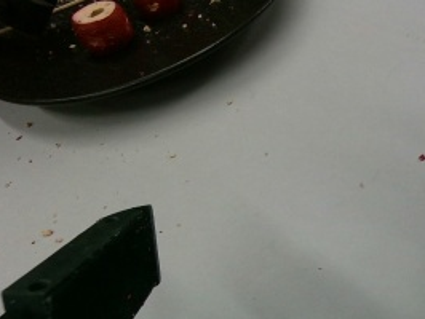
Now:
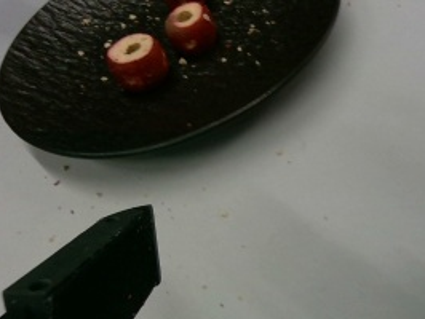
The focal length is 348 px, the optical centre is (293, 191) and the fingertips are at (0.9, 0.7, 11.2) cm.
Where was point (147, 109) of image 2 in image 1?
[108, 68]
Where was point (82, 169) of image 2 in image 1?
[43, 124]
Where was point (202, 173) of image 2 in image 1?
[156, 123]
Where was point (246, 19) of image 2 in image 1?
out of view
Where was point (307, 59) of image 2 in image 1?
[258, 12]
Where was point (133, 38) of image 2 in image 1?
[98, 5]
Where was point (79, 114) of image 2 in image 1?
[43, 74]
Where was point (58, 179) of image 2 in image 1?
[20, 134]
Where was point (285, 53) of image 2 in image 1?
[238, 14]
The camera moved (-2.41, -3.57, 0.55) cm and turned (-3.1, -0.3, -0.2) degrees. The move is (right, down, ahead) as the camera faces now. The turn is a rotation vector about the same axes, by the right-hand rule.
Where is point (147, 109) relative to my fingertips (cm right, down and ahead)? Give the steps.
Same point in image 1: (108, 68)
Lens distortion: small
Without the rotation = (108, 68) rotated by (3.1, 0.3, 0.2) degrees = (107, 46)
Shift in y = 46 - 109 = -63 px
Pixels from centre = 46 - 191 = -145 px
Depth = (focal length × move down - pixels from centre × move ahead) / shift = (348 × (-3.57) - (-145) × 0.55) / (-63) = (-1242.36 - (-79.75)) / (-63) = -1162.61 / (-63) = 18.5 cm
Right of the camera = (x - centre x) × depth / focal length = (147 - 293) × 18.5 / 348 = -7.8 cm
Down from the camera = (y - centre y) × depth / focal length = (109 - 191) × 18.5 / 348 = -4.4 cm
From the fingertips = (right, down, depth) - fingertips = (-7.8, -4.4, 18.5) - (0.9, 0.7, 11.2) = (-8.7, -5.1, 7.3) cm
Between the fingers? no
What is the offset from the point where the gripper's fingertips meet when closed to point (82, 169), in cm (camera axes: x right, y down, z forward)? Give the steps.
Same point in image 1: (43, 124)
Lens distortion: small
Without the rotation = (43, 124) rotated by (3.1, 0.3, 0.2) degrees = (43, 104)
Shift in y = 104 - 169 = -65 px
Pixels from centre = 104 - 191 = -87 px
Depth = (focal length × move down - pixels from centre × move ahead) / shift = (348 × (-3.57) - (-87) × 0.55) / (-65) = (-1242.36 - (-47.85)) / (-65) = -1194.51 / (-65) = 18.4 cm
Right of the camera = (x - centre x) × depth / focal length = (82 - 293) × 18.4 / 348 = -11.2 cm
Down from the camera = (y - centre y) × depth / focal length = (169 - 191) × 18.4 / 348 = -1.2 cm
From the fingertips = (right, down, depth) - fingertips = (-11.2, -1.2, 18.4) - (0.9, 0.7, 11.2) = (-12.1, -1.9, 7.2) cm
Between the fingers? no
